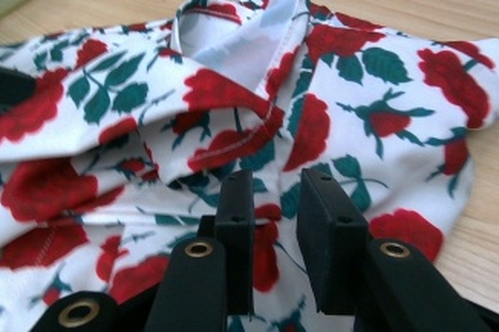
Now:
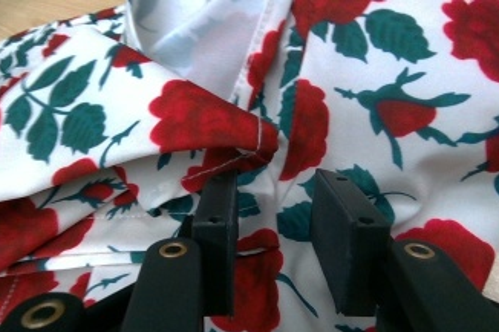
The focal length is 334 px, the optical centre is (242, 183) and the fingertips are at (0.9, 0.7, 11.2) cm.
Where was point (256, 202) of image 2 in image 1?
[264, 184]
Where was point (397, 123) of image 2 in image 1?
[382, 127]
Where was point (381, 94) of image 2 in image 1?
[372, 107]
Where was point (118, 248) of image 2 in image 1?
[145, 209]
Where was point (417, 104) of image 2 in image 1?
[397, 114]
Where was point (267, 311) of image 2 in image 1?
[268, 269]
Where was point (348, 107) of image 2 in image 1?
[346, 118]
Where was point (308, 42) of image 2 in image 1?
[317, 66]
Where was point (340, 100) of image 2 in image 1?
[340, 112]
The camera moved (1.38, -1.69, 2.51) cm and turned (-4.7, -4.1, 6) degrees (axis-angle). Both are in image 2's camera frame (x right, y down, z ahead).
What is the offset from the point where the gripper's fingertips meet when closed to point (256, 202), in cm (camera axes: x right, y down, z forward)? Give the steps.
Match in image 1: (264, 184)
Lens distortion: small
With the camera's turn undone = (264, 184) rotated by (4.7, 4.1, -6) degrees = (287, 153)
Parallax in y = 153 - 202 = -49 px
Pixels from centre = 153 - 183 = -30 px
Depth = (focal length * move down - pixels from centre * move ahead) / parallax = (334 * (-1.69) - (-30) * 2.51) / (-49) = (-564.46 - (-75.3)) / (-49) = -489.16 / (-49) = 10.0 cm
Right of the camera = (x - centre x) * depth / focal length = (256 - 242) * 10.0 / 334 = 0.4 cm
Down from the camera = (y - centre y) * depth / focal length = (202 - 183) * 10.0 / 334 = 0.6 cm
From the fingertips = (right, down, depth) - fingertips = (0.4, 0.6, 10.0) - (0.9, 0.7, 11.2) = (-0.5, -0.1, -1.2) cm
Between the fingers? yes
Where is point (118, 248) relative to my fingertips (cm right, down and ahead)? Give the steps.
Match in image 1: (145, 209)
Lens distortion: small
With the camera's turn undone = (145, 209) rotated by (4.7, 4.1, -6) degrees = (172, 190)
Parallax in y = 190 - 248 = -58 px
Pixels from centre = 190 - 183 = 7 px
Depth = (focal length * move down - pixels from centre * move ahead) / parallax = (334 * (-1.69) - 7 * 2.51) / (-58) = (-564.46 - 17.57) / (-58) = -582.03 / (-58) = 10.0 cm
Right of the camera = (x - centre x) * depth / focal length = (118 - 242) * 10.0 / 334 = -3.7 cm
Down from the camera = (y - centre y) * depth / focal length = (248 - 183) * 10.0 / 334 = 1.9 cm
From the fingertips = (right, down, depth) - fingertips = (-3.7, 1.9, 10.0) - (0.9, 0.7, 11.2) = (-4.6, 1.2, -1.2) cm
Between the fingers? maybe
